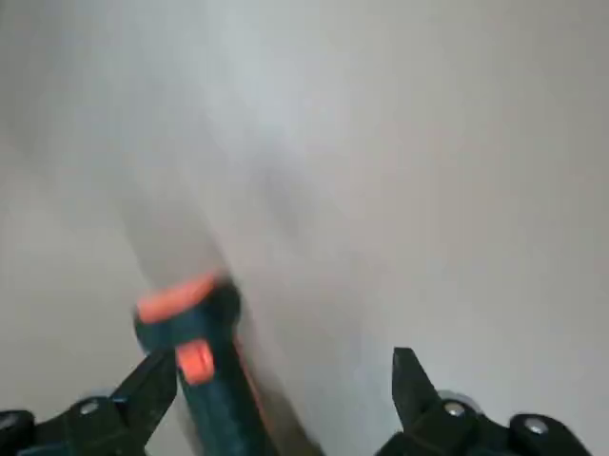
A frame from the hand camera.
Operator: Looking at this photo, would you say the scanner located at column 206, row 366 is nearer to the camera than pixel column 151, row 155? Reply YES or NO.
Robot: YES
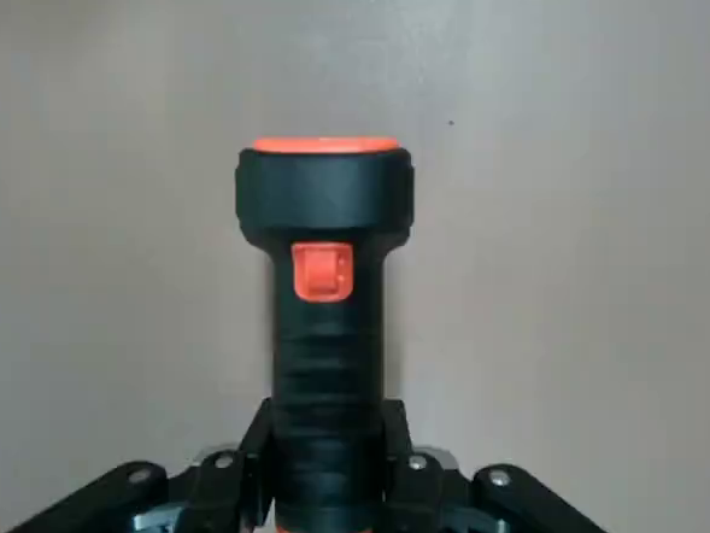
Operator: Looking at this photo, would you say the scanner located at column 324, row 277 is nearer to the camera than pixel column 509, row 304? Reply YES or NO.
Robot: YES
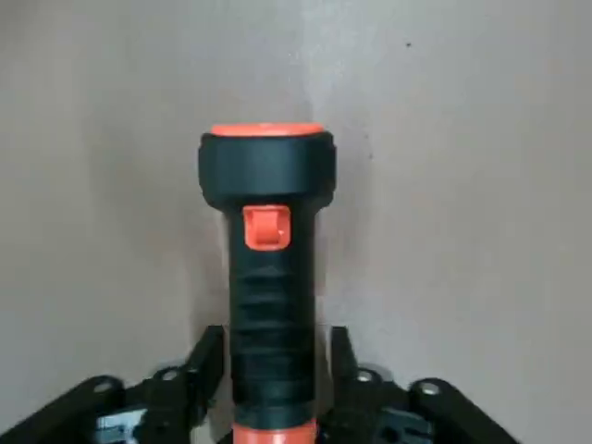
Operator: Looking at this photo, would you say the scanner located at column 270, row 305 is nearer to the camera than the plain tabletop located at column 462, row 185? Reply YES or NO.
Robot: YES
